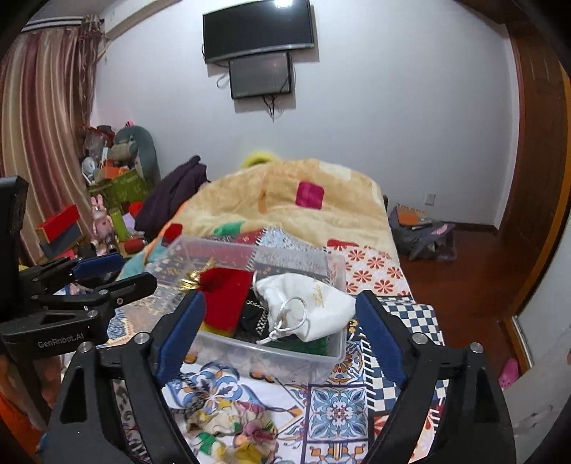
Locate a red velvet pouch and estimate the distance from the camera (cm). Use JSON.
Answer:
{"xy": [228, 296], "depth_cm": 23.5}

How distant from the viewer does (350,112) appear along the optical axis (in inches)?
46.20

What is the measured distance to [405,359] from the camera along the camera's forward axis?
60 millimetres

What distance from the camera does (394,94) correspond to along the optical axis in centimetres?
104.1

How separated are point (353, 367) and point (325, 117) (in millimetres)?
1370

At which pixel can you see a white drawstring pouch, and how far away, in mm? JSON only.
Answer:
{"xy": [314, 303], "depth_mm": 213}

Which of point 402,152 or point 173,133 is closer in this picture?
point 402,152

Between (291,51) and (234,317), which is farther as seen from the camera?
(291,51)

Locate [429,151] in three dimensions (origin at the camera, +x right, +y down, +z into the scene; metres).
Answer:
(1.040, -0.586, 1.181)

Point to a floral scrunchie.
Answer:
(236, 428)

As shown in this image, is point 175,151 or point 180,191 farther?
point 175,151

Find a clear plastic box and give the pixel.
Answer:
[271, 353]

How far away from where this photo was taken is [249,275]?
0.819 feet

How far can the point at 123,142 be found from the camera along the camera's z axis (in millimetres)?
1342

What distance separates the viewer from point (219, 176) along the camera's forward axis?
5.137ft

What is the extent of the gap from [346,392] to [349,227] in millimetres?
460

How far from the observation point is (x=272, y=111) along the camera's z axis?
49.49 inches

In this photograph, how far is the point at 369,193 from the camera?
2.234ft

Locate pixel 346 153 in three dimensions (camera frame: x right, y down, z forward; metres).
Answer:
(0.442, -0.544, 1.328)

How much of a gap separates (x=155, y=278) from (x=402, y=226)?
131.5 centimetres

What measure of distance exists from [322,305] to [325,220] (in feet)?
1.350
